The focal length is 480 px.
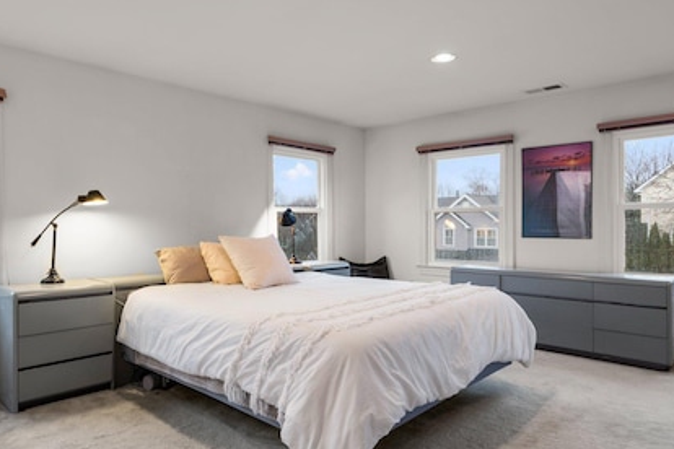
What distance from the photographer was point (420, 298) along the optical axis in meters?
3.05

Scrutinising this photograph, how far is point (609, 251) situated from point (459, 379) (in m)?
2.94

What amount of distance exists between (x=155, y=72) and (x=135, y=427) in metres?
2.76

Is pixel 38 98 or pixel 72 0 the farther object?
pixel 38 98

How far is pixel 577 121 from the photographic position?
503cm

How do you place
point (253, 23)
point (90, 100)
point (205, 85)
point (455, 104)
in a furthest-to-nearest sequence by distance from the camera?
point (455, 104) > point (205, 85) > point (90, 100) > point (253, 23)

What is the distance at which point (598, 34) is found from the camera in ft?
11.6

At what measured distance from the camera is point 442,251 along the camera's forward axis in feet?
19.4

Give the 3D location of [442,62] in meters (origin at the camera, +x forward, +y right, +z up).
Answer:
(3.99, 0.81, 1.29)

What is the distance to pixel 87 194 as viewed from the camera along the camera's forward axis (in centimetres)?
349

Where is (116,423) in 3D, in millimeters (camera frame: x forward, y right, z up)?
(2688, -1323, -1194)

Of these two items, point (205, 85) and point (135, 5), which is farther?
point (205, 85)

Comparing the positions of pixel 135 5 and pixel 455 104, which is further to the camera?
pixel 455 104

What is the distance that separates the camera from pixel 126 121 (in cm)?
381

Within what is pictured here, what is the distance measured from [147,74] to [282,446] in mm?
3098

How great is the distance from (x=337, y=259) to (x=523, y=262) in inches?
79.5

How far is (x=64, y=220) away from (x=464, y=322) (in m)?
2.92

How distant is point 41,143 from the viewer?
129 inches

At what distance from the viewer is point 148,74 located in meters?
3.86

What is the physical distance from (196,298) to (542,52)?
123 inches

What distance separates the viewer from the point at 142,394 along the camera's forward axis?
3176mm

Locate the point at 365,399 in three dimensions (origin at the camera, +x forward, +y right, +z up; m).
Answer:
(1.97, 0.10, -0.71)

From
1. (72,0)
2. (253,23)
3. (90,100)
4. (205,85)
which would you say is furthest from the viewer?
(205,85)
